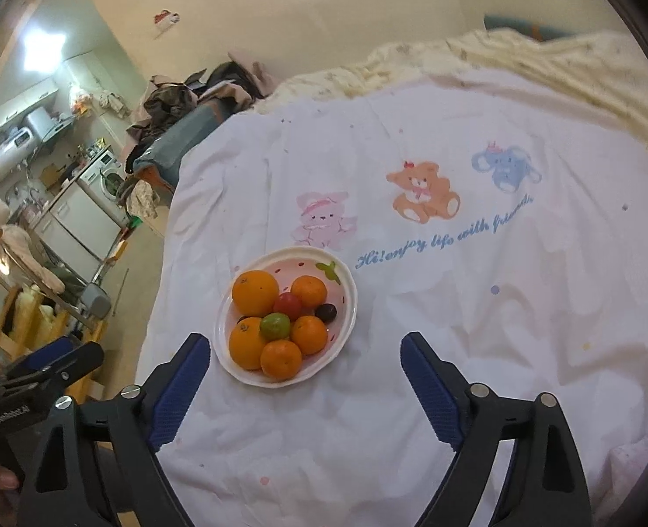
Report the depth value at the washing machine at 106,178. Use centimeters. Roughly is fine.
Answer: Estimated at 199 centimeters.
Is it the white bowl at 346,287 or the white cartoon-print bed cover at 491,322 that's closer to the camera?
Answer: The white cartoon-print bed cover is the nearer one.
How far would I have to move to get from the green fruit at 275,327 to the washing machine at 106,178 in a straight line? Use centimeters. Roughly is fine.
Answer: The distance is about 291 centimeters.
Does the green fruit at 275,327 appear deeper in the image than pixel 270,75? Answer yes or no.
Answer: No.
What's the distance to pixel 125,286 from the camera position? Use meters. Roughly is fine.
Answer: 1.54 meters or so.
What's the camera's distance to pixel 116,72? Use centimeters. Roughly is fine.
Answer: Roughly 191 centimeters from the viewpoint.
